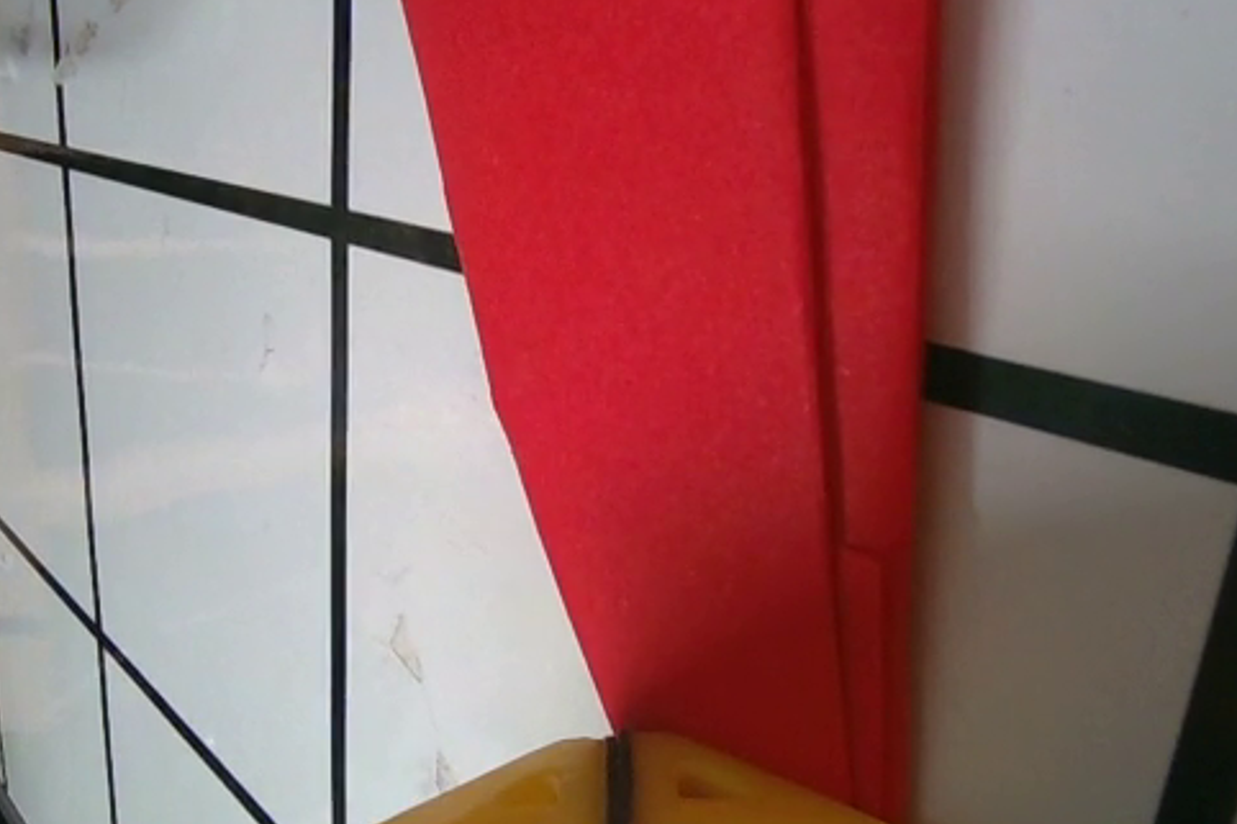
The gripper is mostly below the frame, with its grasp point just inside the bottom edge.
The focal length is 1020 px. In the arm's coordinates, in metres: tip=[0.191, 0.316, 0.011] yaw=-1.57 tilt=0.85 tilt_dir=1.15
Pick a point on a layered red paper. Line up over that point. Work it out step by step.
Layered red paper: at (681, 255)
Going straight down, the gripper lands at: (658, 778)
Gap right in the picture: about 0.010 m
Gap up in the picture: about 0.049 m
Picture right, in the arm's axes = (cos(yaw), sin(yaw)) = (cos(-1.57), sin(-1.57)) = (0.001, -1.000)
Picture up, in the arm's axes = (-sin(yaw), cos(yaw)) = (1.000, 0.001)
Move = gap right * picture right + gap up * picture up = 0.010 * (0.001, -1.000) + 0.049 * (1.000, 0.001) = (0.049, -0.010) m
New position = tip + move = (0.191, 0.316) + (0.049, -0.010) = (0.240, 0.306) m
Distance to move = sqrt(0.049^2 + (-0.010)^2) = 0.050 m
Already lined up (within 0.02 m)? 0.050 >= 0.02, so no
